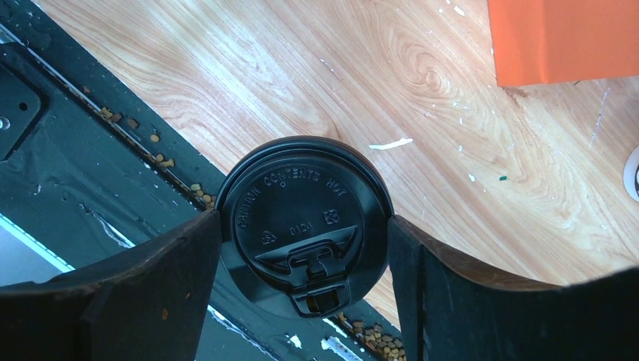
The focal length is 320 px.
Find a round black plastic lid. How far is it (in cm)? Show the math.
Position in the image: (304, 207)
Opposite edges: (304, 137), (304, 317)
Size in the image = 317 - 137 = 180 px
True size ≈ 8.4 cm
Distance = focal length · true size / size in the image = 320 · 8.4 / 180 = 14.9 cm
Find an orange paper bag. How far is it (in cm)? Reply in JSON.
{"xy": [564, 40], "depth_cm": 16.9}
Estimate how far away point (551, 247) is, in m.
0.271
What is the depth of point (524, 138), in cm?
25.1
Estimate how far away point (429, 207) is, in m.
0.265
